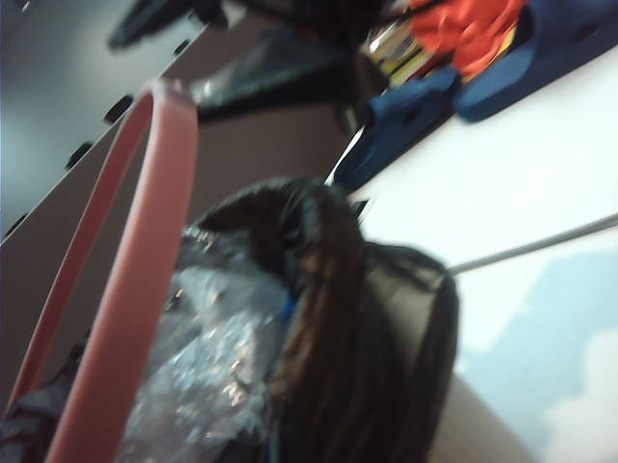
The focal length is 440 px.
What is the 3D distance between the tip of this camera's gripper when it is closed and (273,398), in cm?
3.6

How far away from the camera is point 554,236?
42.5cm

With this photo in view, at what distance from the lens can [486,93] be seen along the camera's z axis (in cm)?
63.0

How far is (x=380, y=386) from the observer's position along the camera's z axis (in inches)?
6.49

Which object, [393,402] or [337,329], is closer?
[337,329]

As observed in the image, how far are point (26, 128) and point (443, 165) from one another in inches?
206.18

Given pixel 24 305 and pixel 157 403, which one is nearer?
pixel 157 403

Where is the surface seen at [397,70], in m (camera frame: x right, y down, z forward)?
(0.146, -0.296, 0.802)

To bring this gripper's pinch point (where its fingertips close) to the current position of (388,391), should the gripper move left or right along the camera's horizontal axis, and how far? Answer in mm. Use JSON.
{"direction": "right", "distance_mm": 37}

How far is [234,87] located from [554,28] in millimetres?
544

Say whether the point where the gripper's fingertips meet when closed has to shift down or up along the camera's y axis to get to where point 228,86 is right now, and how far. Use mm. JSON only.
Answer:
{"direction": "up", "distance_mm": 99}

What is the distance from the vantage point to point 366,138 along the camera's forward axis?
755 millimetres

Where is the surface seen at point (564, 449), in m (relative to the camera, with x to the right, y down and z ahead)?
(0.173, 0.152, 0.307)

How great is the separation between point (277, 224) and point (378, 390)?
0.455ft

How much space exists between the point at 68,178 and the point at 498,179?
1.785ft

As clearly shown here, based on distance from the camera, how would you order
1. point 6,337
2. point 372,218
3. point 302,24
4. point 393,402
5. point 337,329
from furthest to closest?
point 372,218 > point 6,337 > point 302,24 > point 393,402 > point 337,329

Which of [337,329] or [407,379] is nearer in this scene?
[337,329]

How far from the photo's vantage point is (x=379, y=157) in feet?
2.410

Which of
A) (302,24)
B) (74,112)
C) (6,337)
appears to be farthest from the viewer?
(74,112)

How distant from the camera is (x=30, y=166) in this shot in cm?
463.2

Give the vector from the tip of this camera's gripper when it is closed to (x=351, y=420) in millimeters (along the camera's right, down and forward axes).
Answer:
(20, 22, 46)

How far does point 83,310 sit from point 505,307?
1.683 feet

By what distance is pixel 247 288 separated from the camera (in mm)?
212

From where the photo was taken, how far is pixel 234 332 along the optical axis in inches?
6.57

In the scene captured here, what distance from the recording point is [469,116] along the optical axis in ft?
2.144

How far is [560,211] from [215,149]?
489 mm

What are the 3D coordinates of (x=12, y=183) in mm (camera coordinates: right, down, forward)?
(-3151, -507, 4543)
